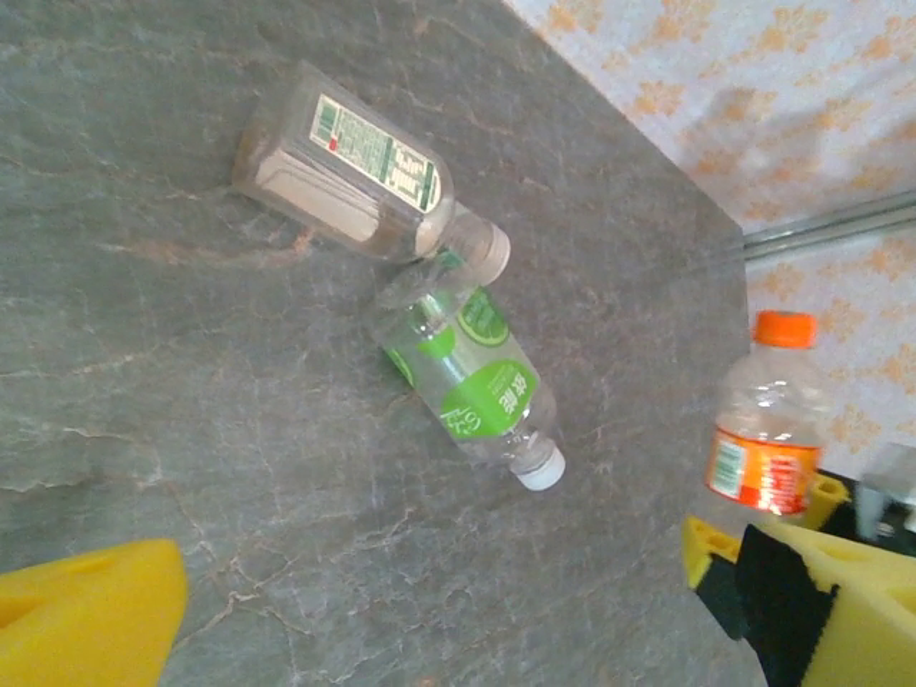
Sanity check: how long is the green label at (x=484, y=407) really?
=> From one end to the other, the green label at (x=484, y=407) is roughly 5.9 centimeters.
Sanity check: how long is the orange-capped bottle at (x=775, y=401) really?
=> The length of the orange-capped bottle at (x=775, y=401) is about 11.2 centimeters.
What is the Euclidean distance between the green label at (x=484, y=407) and the white cap at (x=541, y=478)?
=> The real-world distance between the green label at (x=484, y=407) and the white cap at (x=541, y=478) is approximately 7.9 centimeters.
